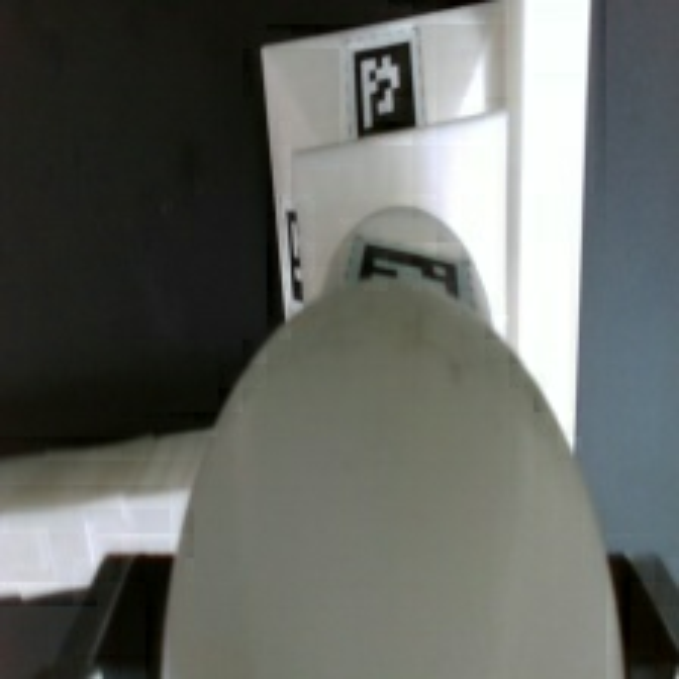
depth at point (271, 295) ... 19.8 cm
depth at point (431, 156) ... 12.5 cm
depth at point (331, 237) ... 13.0 cm
depth at point (101, 201) ... 19.3 cm
depth at point (580, 162) ... 15.6 cm
depth at point (374, 377) ... 7.0 cm
depth at point (659, 625) ... 8.2 cm
